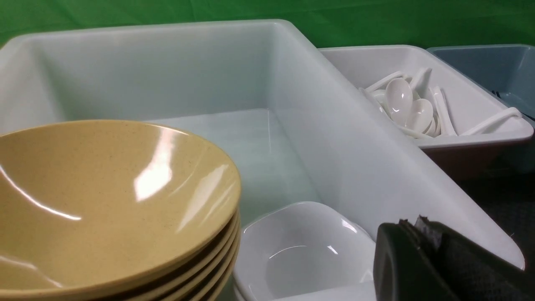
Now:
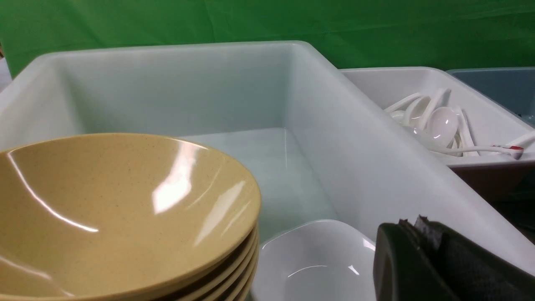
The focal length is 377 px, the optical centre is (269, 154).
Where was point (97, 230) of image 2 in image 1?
[80, 218]
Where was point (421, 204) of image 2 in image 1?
[396, 186]
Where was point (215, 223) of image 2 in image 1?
[198, 209]
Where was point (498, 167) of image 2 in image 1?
[472, 147]
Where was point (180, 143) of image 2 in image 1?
[161, 129]
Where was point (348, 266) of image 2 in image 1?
[327, 245]
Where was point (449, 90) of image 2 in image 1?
[429, 69]
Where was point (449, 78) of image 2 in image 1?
[429, 57]
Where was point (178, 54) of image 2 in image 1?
[157, 35]
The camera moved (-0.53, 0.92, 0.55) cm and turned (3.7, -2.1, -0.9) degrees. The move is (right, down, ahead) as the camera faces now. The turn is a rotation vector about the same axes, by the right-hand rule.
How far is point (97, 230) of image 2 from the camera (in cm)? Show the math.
Same point in image 1: (80, 218)
Lens distortion: small
Corrected for the turn = (80, 218) rotated by (-3.7, 2.1, 0.9) degrees = (94, 239)
Disparity in y = 239 − 230 = 9 px, too small to triangulate
Depth by eye ≈ 33.6 cm
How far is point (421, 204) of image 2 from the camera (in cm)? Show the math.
Same point in image 1: (396, 186)
Lens distortion: small
Corrected for the turn = (396, 186) rotated by (-3.7, 2.1, 0.9) degrees = (412, 213)
Disparity in x = 412 − 421 = -9 px, too small to triangulate
Depth by eye ≈ 31.1 cm
